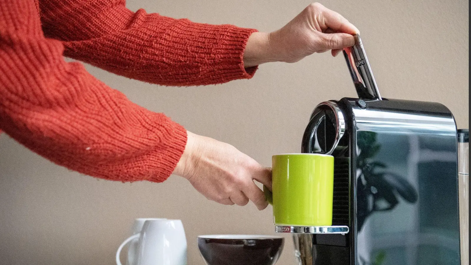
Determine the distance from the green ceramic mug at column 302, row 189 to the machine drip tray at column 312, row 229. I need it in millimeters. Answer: About 55 mm apart.
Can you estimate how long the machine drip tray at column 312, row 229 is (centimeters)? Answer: around 10.0 cm
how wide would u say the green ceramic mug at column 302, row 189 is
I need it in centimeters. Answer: 9.5 cm or so.
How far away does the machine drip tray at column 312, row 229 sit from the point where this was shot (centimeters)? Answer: The camera is 85.1 cm from the machine drip tray at column 312, row 229.
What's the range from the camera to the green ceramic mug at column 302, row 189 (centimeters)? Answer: Around 85.3 cm.
